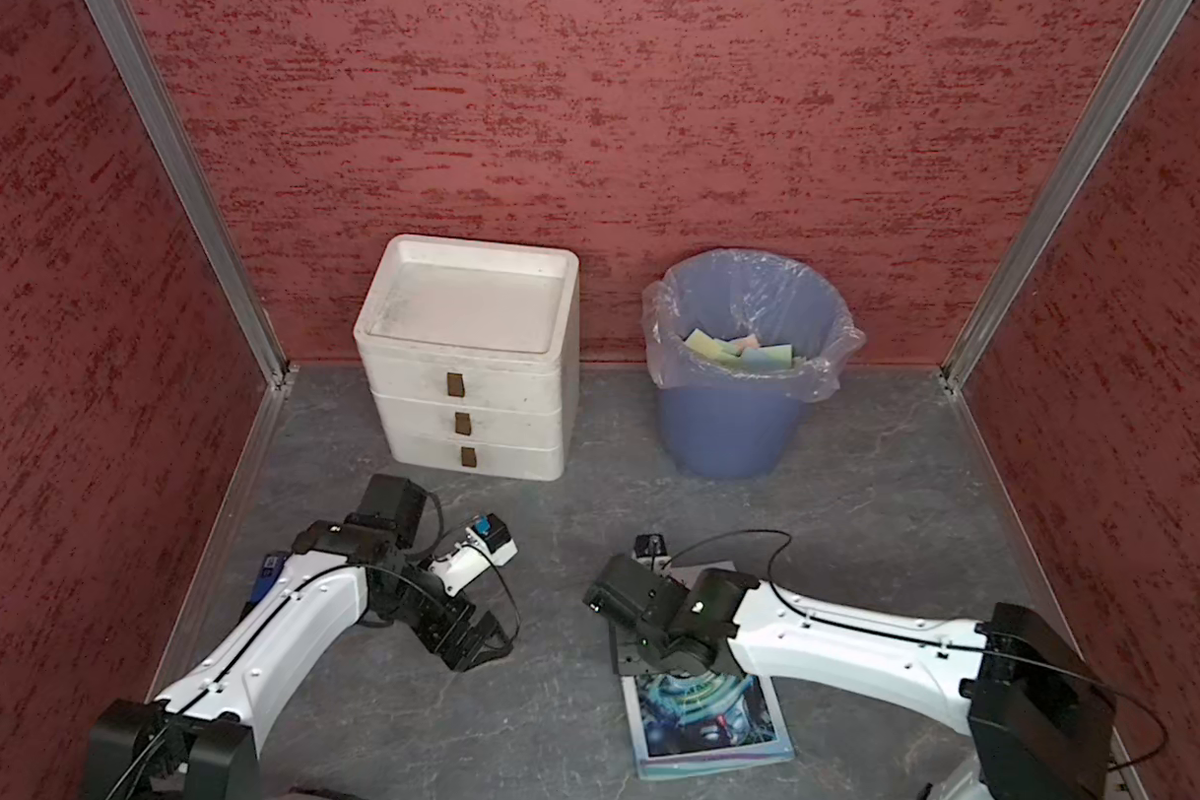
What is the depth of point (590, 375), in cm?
122.2
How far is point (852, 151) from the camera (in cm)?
96.0
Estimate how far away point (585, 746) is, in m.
0.845
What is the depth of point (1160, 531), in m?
0.833
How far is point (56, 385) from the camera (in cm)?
75.8
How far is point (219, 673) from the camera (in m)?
0.468
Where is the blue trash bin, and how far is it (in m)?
(729, 424), 0.983 m
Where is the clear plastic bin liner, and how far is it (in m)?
(728, 318), 1.063 m
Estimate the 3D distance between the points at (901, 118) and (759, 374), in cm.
40.6
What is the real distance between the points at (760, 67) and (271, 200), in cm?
68.8
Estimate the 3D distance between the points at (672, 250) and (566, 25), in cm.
35.2
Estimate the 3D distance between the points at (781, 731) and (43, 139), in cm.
103.4
